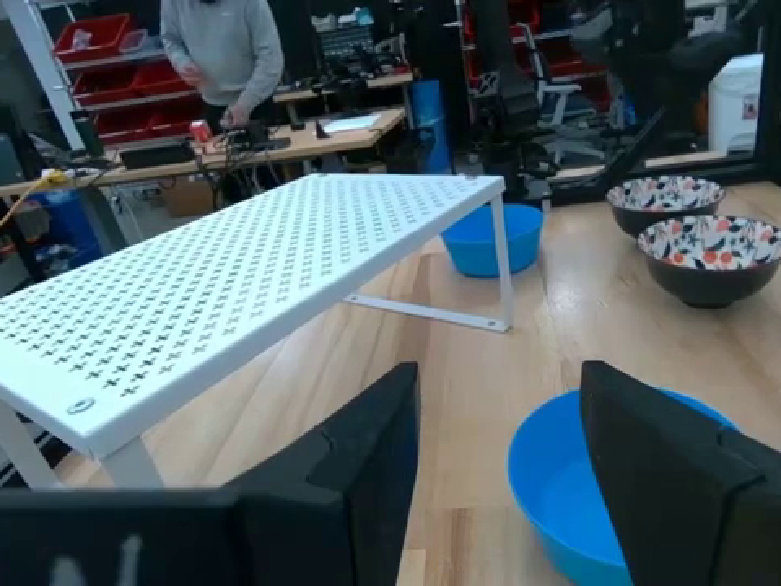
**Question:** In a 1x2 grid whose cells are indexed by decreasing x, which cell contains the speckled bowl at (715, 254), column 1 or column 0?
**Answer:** column 0

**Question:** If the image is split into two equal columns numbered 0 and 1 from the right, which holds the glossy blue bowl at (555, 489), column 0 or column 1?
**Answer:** column 0

